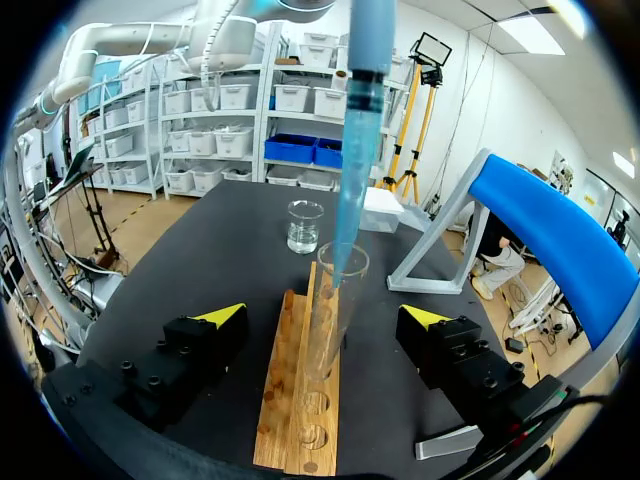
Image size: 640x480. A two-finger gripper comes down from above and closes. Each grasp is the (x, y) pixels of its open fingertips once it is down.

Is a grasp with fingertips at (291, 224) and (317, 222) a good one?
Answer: No

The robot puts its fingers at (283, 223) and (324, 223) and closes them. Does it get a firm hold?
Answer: Yes

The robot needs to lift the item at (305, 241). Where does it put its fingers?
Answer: [[281, 220], [326, 225]]

